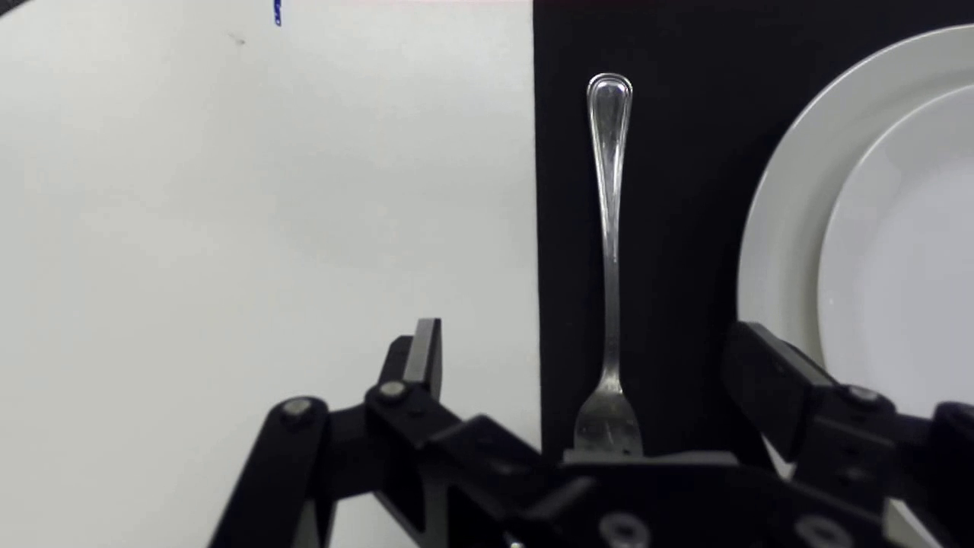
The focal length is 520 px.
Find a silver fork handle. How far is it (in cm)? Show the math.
Pixel: (610, 88)
Opposite edges: (609, 74), (609, 376)
Apparent span = 376 - 74 = 302 px
Actual span ~ 12.0 cm
Depth = focal length * actual span / apparent span = 520 * 12.0 / 302 = 20.7 cm
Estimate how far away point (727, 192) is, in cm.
20.8
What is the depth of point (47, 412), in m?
0.18
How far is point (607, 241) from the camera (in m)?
0.20
